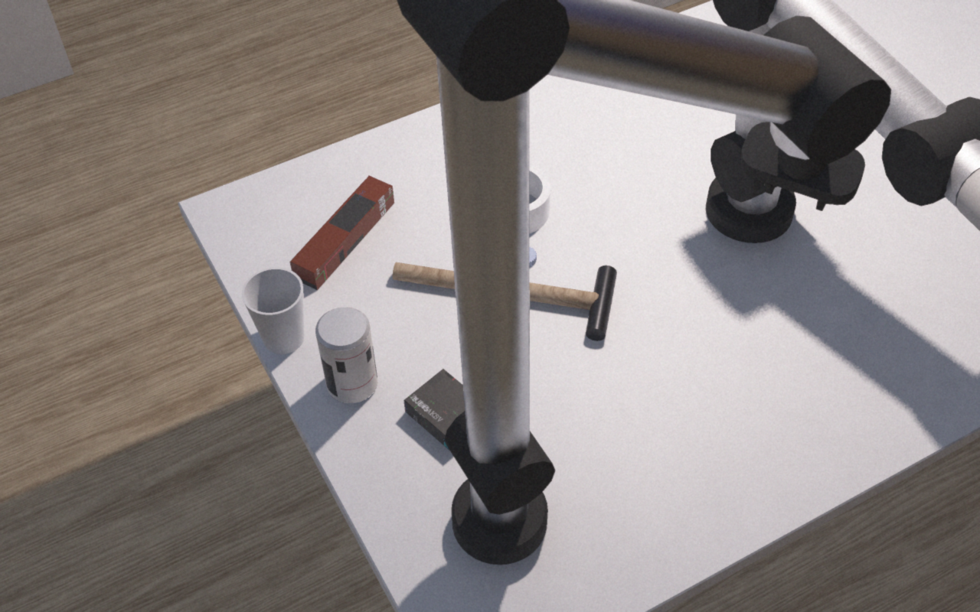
Q: How far back from the lens is the box at pixel (x=436, y=404)?
A: That's 1.48 meters.
Q: More than 3 meters between the camera and the spot at (x=934, y=234)? (yes/no)
A: no
Q: Is the can at pixel (x=347, y=354) more than 0.8 meters from where the picture was taken? (yes/no)
A: yes
Q: Depth estimate for the cup at pixel (x=272, y=298), please.
A: The depth is 1.56 meters.
